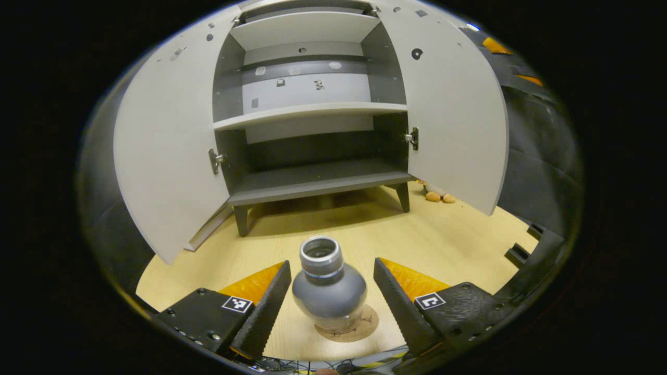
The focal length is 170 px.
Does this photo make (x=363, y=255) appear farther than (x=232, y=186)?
No

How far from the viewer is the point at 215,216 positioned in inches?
16.90

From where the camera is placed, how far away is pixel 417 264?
26.5cm

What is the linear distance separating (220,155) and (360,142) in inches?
18.10

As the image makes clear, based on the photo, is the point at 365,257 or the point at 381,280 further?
the point at 365,257

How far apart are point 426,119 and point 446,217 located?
0.304 m

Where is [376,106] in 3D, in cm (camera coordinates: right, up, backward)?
(9.3, 20.6, -30.5)

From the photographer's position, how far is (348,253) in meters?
0.322

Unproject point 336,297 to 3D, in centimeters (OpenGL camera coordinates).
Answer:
(0.3, -8.4, -9.5)

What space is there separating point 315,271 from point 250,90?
669 millimetres

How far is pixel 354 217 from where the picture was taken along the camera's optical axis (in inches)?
17.55

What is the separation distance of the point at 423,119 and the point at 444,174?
13.9cm

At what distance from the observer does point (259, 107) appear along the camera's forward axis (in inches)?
19.42

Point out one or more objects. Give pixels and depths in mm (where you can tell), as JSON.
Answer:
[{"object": "bottle", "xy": [328, 292], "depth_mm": 97}, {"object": "desk", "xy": [442, 239], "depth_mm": 313}, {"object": "round coaster", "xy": [365, 325]}, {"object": "cabinet", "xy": [313, 109], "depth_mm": 289}]

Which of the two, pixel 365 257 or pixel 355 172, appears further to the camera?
pixel 355 172

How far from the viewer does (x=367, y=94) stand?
538 mm

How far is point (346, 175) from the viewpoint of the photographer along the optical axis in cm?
41.7

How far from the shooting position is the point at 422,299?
0.206 ft
